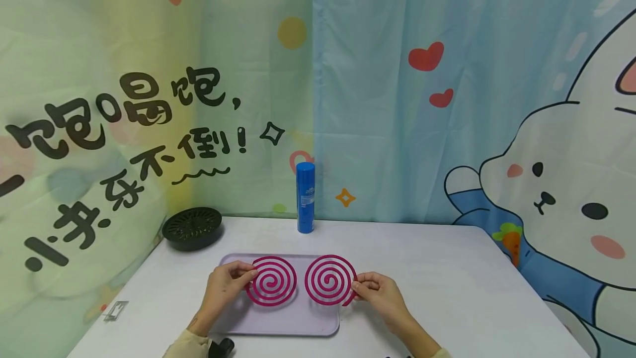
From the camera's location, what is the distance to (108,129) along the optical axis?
511mm

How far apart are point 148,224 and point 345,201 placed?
1.832 feet

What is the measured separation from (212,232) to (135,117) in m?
0.39

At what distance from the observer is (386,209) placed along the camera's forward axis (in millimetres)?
785

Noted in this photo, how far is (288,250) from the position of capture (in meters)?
0.69

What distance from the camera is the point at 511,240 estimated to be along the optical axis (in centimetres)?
71.8

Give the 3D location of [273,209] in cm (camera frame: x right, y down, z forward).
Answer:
(-11.9, 11.2, 82.1)

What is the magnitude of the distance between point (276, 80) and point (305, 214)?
0.40 m

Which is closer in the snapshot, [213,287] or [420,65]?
[213,287]

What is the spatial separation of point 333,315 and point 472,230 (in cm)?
53.9

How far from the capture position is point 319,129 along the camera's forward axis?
657 mm

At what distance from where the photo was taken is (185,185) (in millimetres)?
750

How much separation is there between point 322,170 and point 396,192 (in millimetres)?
238

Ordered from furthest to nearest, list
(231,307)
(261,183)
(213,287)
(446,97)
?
(261,183) > (446,97) > (231,307) > (213,287)

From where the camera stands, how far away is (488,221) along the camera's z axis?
29.04 inches

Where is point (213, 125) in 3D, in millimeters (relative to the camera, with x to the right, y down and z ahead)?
(-262, -165, 669)

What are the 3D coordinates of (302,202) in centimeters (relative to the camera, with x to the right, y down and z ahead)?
(-1.9, 7.1, 67.9)

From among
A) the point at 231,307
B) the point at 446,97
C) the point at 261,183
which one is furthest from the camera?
the point at 261,183

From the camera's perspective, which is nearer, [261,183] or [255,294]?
[255,294]

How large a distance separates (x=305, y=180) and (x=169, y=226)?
16.80 inches

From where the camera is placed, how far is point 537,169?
1.986ft

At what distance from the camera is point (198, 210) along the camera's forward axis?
757 mm

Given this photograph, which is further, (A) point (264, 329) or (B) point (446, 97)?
(B) point (446, 97)
